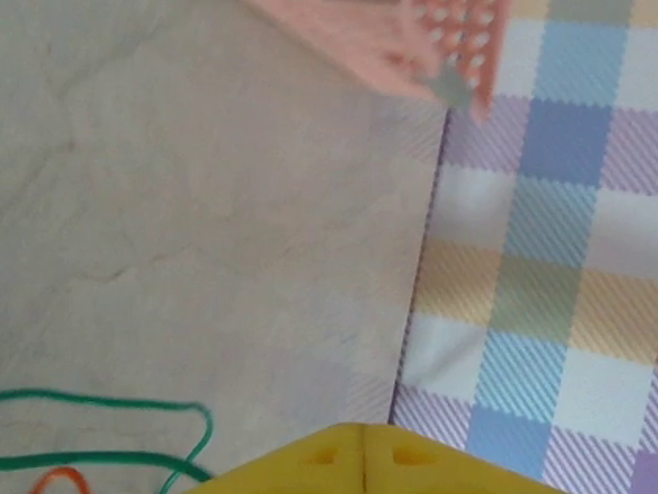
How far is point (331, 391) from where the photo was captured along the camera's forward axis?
0.477 metres

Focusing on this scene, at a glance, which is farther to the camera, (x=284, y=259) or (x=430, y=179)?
(x=430, y=179)

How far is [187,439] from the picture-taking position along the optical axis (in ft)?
0.998

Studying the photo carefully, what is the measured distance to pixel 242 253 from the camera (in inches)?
12.40

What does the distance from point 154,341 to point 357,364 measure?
0.286 m

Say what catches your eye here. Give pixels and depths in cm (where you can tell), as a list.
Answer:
- green cable (39, 402)
- pink basket (400, 18): 22.4 cm

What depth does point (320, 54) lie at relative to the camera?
1.136 feet

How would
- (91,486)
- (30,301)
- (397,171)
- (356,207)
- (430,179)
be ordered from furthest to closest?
(430,179)
(397,171)
(356,207)
(91,486)
(30,301)

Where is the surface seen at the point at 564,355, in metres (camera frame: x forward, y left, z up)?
(0.661, -0.257, -0.118)

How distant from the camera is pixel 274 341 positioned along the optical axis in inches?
14.58

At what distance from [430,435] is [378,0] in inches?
23.23

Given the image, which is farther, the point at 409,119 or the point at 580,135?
the point at 580,135

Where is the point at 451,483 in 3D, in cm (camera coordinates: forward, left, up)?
(7.1, -1.4, -2.7)

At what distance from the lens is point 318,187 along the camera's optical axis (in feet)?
1.257

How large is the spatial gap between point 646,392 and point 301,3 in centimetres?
57.1

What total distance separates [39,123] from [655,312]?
2.040 ft

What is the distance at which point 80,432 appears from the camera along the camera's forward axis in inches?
9.25

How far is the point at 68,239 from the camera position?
21.0cm
